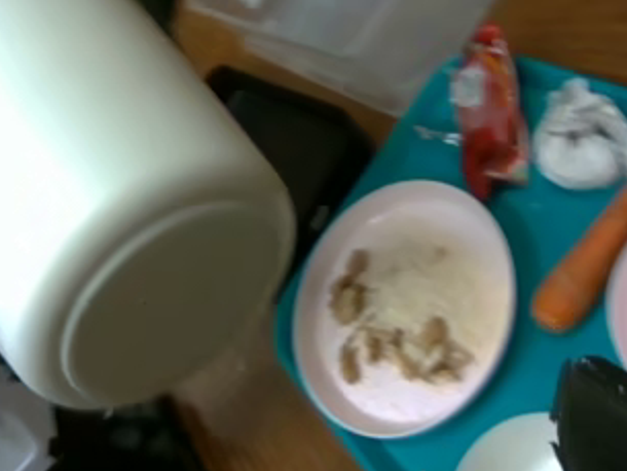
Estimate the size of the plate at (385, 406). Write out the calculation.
True size ≈ 18.2 cm
Opposite edges: (365, 435), (443, 186)
Size in the image = √((443 - 365)² + (435 - 186)²) = 261 px
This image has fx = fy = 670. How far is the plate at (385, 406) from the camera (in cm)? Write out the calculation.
Depth = focal length × true size / size in the image = 670 × 18.2 / 261 = 46.7 cm
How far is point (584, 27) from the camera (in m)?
0.500
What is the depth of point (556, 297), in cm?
39.1
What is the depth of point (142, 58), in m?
0.129
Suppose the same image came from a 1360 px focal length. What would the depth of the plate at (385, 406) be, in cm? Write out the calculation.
Depth = focal length × true size / size in the image = 1360 × 18.2 / 261 = 94.8 cm
